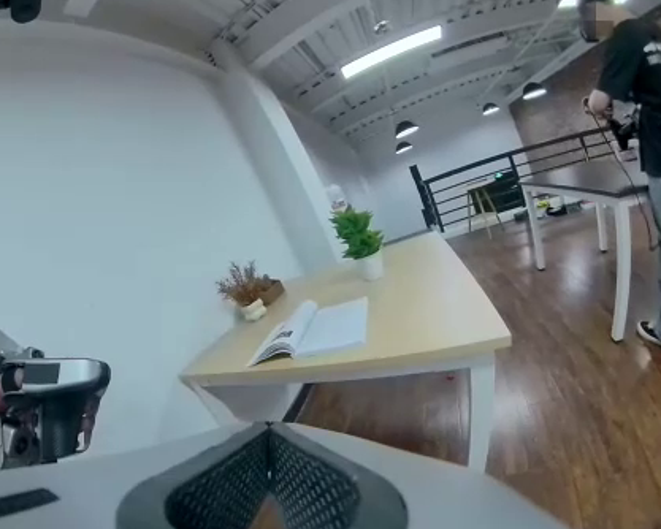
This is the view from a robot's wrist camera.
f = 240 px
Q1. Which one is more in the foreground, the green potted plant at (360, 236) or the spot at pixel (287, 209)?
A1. the green potted plant at (360, 236)

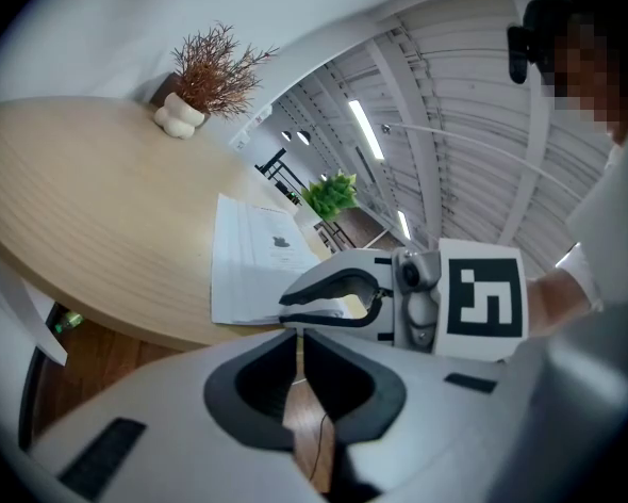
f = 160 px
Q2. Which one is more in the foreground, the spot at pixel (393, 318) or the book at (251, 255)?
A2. the spot at pixel (393, 318)

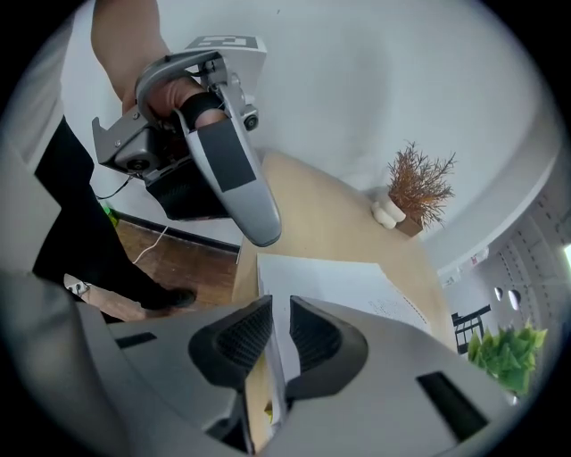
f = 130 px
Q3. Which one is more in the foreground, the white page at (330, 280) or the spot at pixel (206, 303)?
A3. the white page at (330, 280)

